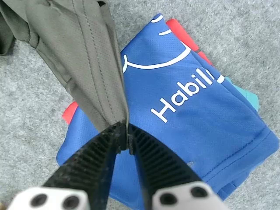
depth to the folded blue shirt at [192, 105]:
18.7 centimeters.
farther object (the olive shirt at [88, 57] | pixel [117, 192]):
Pixel [117, 192].
pixel [205, 120] to the folded blue shirt at [192, 105] straight line:
1.8 centimeters.
